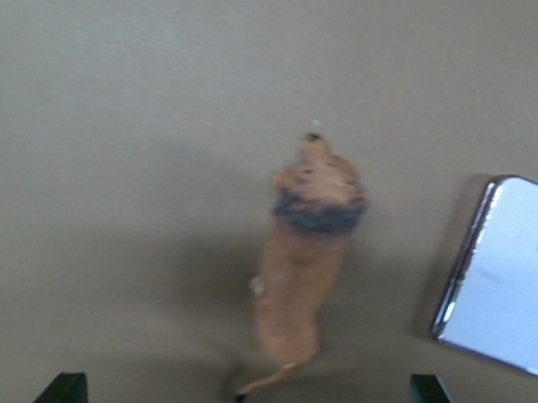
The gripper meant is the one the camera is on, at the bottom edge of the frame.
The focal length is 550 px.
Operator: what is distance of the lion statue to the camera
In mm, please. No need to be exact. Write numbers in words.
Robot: two hundred five millimetres
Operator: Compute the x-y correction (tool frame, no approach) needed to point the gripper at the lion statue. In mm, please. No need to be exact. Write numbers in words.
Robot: right eighteen millimetres; up twenty-seven millimetres
